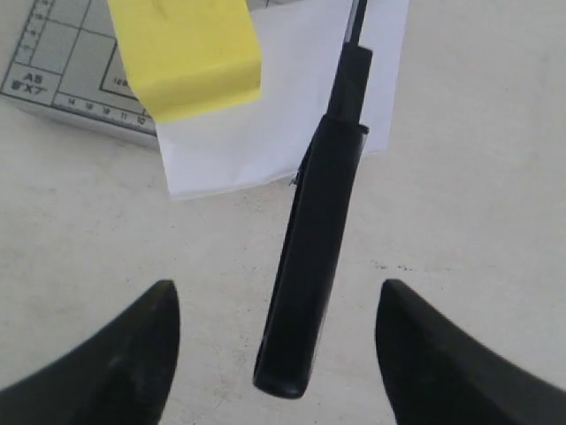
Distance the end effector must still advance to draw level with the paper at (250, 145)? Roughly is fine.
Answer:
about 15 centimeters
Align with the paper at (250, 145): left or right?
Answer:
left
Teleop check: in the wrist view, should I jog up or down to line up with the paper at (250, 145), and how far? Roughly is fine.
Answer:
up by 1 centimeter
